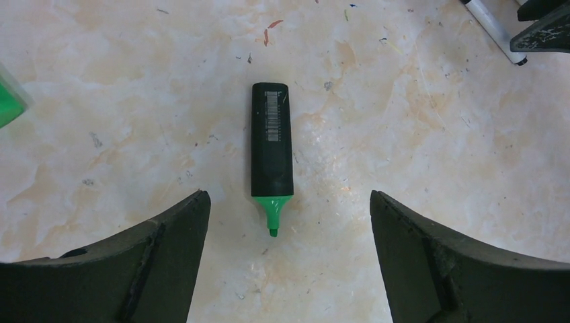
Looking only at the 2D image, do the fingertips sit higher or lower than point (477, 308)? higher
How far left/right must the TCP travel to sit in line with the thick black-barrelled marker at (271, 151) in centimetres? left by 1.1 cm
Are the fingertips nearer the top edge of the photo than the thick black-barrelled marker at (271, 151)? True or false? false
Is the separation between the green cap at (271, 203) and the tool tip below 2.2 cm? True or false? false
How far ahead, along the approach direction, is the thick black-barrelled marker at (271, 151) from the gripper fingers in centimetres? approx. 4.2 cm
